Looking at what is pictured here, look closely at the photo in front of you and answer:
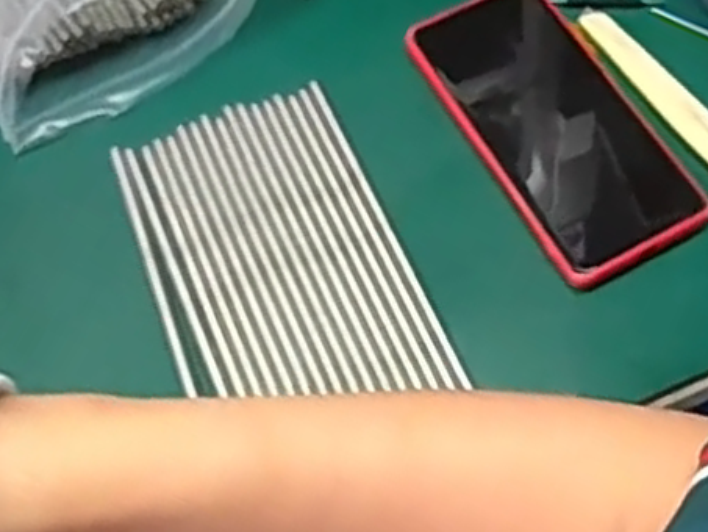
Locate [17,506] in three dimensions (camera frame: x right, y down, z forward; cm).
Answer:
(-7.7, 5.5, 27.3)

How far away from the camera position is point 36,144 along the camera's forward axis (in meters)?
0.540

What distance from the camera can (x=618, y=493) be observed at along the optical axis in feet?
0.972

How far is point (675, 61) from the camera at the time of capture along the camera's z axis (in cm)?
52.7

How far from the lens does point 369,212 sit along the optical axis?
50.6 cm

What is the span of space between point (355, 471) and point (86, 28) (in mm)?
326

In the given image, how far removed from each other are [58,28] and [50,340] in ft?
0.496

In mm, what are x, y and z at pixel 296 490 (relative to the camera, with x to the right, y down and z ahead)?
(-14, 57, 292)

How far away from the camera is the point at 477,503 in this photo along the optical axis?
0.297 metres

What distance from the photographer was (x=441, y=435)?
30.4cm

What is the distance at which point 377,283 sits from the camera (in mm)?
487

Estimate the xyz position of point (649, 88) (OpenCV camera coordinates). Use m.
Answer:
(0.145, -0.087, 0.515)

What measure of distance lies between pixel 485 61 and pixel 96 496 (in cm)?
72.7

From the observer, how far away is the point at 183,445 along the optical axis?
0.288m

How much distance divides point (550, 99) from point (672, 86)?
47.8 cm

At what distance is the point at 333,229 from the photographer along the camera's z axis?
503mm
